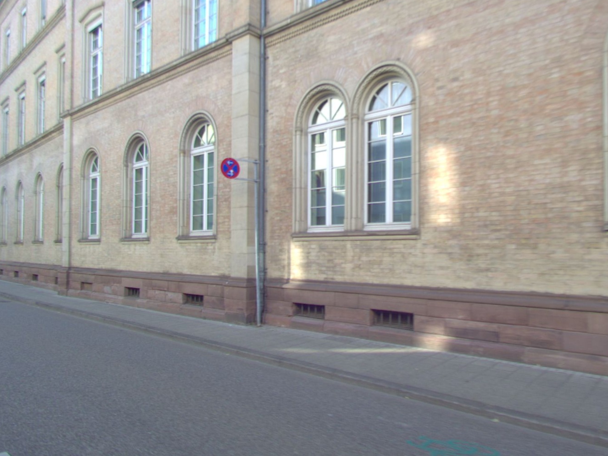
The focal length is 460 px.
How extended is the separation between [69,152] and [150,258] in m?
6.19

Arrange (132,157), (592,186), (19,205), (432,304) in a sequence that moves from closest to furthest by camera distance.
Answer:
(592,186)
(432,304)
(132,157)
(19,205)

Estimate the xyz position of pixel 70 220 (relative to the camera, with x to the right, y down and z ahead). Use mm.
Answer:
(-7670, -236, 15679)

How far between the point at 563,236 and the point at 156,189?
9.55 m

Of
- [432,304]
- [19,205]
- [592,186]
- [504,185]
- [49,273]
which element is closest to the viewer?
[592,186]

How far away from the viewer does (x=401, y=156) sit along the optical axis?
7610 mm

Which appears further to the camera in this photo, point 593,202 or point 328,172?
point 328,172

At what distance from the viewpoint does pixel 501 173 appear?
6.22m

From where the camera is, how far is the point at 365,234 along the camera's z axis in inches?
304

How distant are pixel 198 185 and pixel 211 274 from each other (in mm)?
2248

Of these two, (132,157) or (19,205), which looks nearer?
(132,157)

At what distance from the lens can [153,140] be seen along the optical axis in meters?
12.2

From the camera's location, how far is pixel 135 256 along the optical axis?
41.6 ft

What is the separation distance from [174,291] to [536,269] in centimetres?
817

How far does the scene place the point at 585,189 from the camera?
5489mm

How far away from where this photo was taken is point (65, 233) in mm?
15727

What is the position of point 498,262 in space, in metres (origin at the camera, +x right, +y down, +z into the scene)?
(2.71, 0.47, 6.19)

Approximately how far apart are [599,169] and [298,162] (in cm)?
520

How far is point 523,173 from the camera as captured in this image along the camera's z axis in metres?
6.00

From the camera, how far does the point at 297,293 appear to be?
873 cm

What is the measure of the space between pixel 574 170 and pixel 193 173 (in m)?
8.41

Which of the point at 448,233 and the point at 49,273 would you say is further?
the point at 49,273

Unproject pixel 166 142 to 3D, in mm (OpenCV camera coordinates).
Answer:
(-3408, -2072, 11719)
